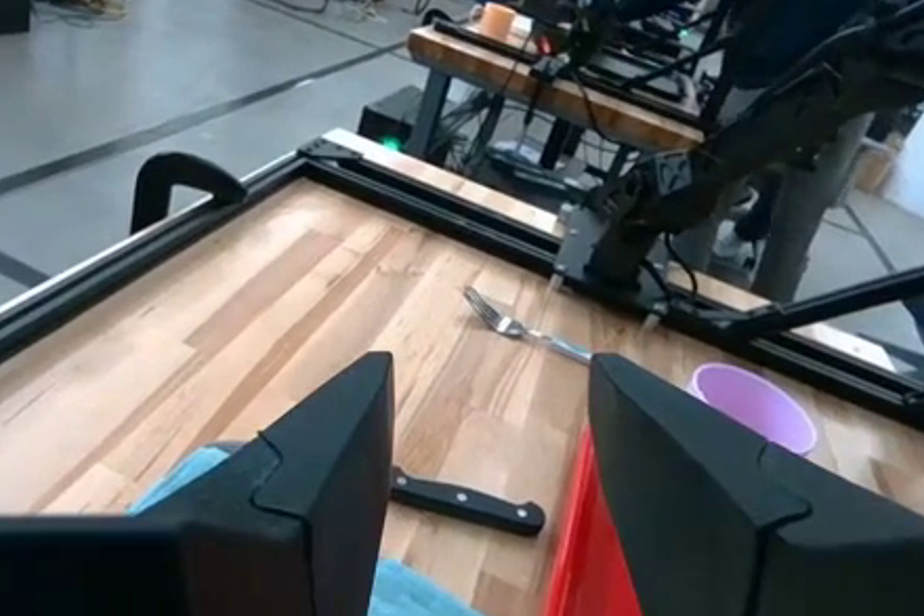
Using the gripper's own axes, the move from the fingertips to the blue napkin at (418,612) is 2 centimeters left, 24 centimeters down and 18 centimeters forward.
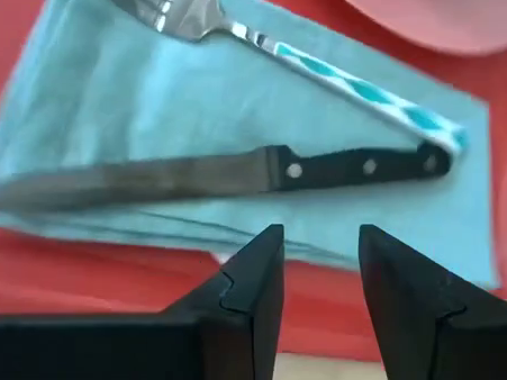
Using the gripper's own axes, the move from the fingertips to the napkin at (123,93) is 8 centimeters left, 4 centimeters up and 5 centimeters forward.
